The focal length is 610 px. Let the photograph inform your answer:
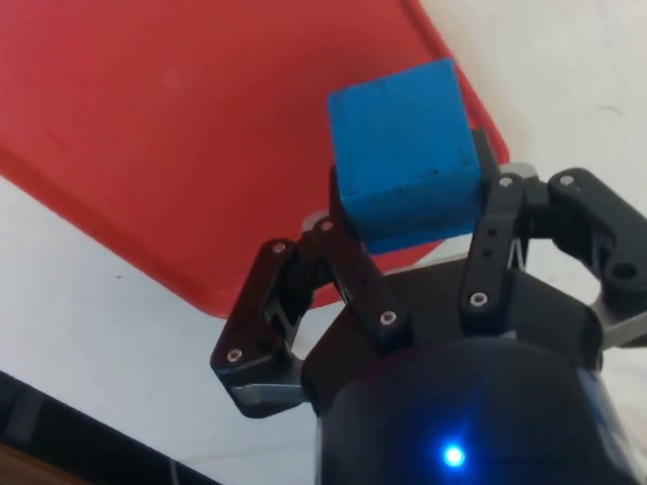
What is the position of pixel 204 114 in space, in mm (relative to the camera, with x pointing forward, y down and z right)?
(365, -82, -72)

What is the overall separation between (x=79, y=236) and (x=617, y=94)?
36.4 cm

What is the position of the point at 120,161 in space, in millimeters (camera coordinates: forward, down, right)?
(387, -58, -128)

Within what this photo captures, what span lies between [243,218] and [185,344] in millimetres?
163

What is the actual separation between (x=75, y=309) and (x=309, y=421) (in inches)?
10.71

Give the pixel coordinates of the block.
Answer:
(404,153)

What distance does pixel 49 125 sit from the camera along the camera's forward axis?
36.5 cm

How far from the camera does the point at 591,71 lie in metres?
0.36

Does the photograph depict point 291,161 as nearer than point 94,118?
No

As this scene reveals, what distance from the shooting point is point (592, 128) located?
38.9 cm

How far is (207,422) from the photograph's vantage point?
2.086 ft

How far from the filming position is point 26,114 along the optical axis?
0.36 m

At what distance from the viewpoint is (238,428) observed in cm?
65.0

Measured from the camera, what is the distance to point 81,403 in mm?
597

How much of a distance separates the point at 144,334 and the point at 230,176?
19.5 centimetres

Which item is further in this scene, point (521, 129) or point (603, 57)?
point (521, 129)

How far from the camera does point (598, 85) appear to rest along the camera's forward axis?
1.203 feet

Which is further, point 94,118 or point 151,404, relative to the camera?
point 151,404
